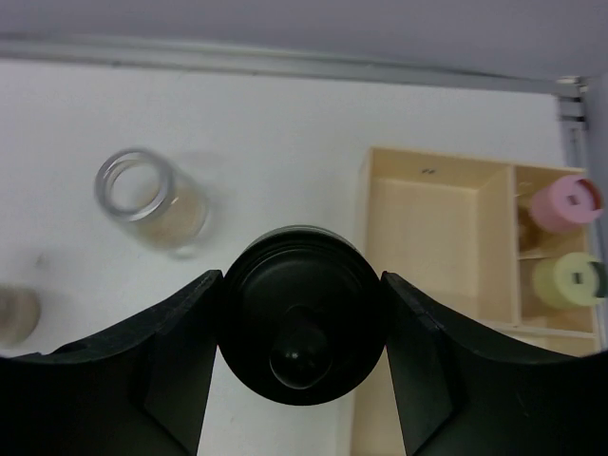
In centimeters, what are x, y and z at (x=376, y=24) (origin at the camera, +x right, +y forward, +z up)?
(9.5, 46.5, 25.3)

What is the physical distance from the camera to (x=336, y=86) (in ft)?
1.52

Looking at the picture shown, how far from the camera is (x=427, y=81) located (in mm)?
470

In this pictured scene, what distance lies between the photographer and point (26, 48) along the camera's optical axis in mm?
458

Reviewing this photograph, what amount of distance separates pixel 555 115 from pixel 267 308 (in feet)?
1.64

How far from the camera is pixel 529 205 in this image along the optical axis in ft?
1.31

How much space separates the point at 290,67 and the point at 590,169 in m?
0.39

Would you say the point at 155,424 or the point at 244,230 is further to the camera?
the point at 244,230

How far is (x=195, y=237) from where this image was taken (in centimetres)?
41.1

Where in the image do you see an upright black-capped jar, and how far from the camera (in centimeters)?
[302, 332], 9.9 centimeters

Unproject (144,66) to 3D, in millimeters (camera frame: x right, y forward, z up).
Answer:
(-192, 458, 198)

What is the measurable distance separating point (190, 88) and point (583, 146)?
0.49m

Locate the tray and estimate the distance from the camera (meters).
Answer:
(437, 238), 0.419 meters

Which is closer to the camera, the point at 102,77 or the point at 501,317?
the point at 501,317

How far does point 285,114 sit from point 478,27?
0.26 m

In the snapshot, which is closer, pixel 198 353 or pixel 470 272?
pixel 198 353

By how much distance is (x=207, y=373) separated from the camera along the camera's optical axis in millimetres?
124

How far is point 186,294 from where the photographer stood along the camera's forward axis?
4.56 inches

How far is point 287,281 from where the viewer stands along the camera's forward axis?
0.13 metres
